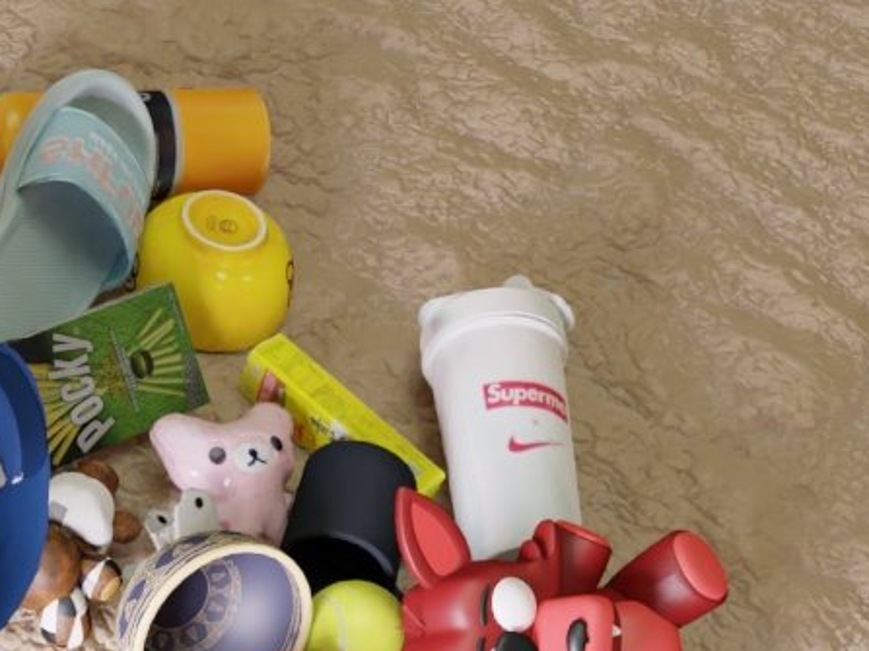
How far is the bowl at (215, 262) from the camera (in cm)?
119.3
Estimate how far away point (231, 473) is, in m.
1.060
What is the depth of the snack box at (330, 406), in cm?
113.4
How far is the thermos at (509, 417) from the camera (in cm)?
112.9
